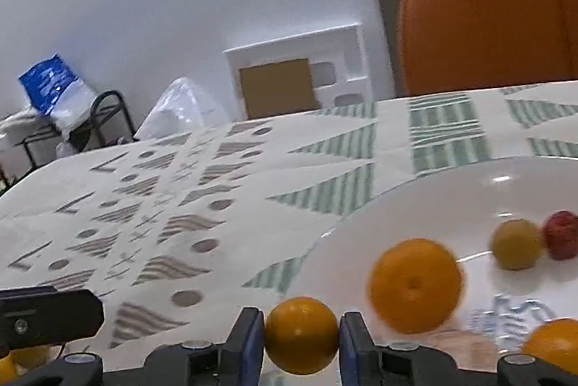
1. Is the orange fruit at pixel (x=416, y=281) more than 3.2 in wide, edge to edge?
no
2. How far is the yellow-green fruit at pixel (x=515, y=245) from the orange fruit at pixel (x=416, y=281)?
2.4 in
